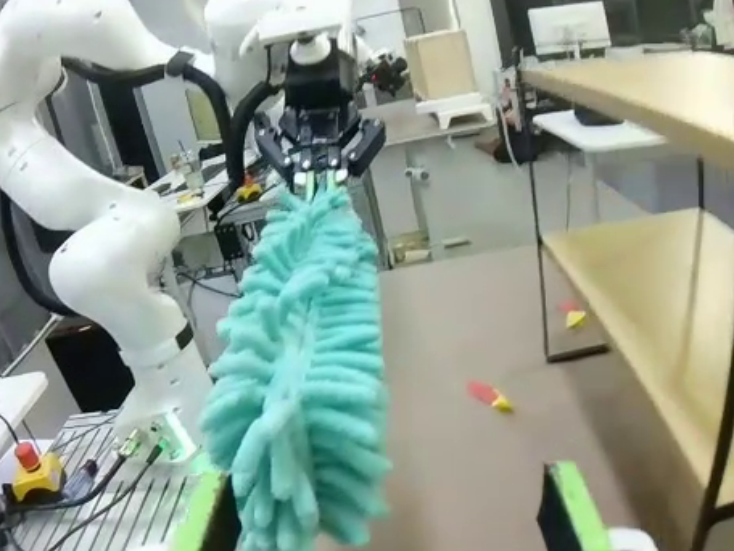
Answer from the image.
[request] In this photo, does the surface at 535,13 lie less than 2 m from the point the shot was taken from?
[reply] Nope.
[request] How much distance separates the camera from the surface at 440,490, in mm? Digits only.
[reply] 524
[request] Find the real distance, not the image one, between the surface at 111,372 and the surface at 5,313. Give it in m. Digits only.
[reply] 1.711
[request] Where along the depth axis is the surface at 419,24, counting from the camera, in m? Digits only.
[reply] 6.099
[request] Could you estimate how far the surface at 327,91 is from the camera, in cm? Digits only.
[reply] 55.0
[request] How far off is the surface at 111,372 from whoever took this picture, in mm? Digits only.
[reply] 2204
